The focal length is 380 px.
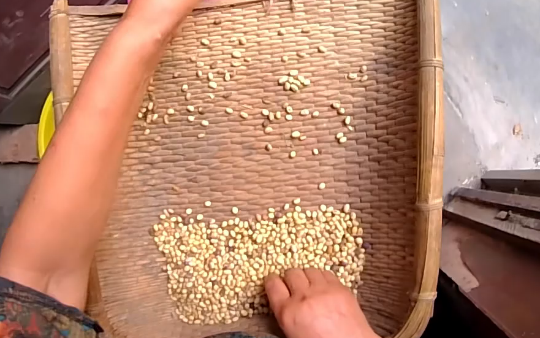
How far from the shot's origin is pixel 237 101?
41.5 centimetres

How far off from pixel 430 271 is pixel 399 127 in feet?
0.475

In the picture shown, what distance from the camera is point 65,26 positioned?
0.367 m

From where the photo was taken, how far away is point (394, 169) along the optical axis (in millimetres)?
369

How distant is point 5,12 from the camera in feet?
1.827

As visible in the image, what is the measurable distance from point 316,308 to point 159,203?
22.0cm

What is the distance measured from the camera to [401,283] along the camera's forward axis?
0.351 meters

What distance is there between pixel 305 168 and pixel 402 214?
0.120 m

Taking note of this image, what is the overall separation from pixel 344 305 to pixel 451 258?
305mm

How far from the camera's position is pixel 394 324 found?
0.347 m

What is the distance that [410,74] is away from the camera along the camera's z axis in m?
0.351

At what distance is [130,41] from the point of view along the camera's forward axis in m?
0.245

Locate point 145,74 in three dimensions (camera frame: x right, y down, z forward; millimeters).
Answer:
(-96, -71, 273)

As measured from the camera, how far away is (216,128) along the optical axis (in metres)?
0.420

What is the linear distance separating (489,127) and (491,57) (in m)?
0.202

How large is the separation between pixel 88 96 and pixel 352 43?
0.922ft

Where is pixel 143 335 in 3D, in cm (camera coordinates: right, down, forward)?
(-14.4, 20.5, 40.5)

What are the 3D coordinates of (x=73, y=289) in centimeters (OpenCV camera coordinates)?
(-15.6, 10.5, 27.0)
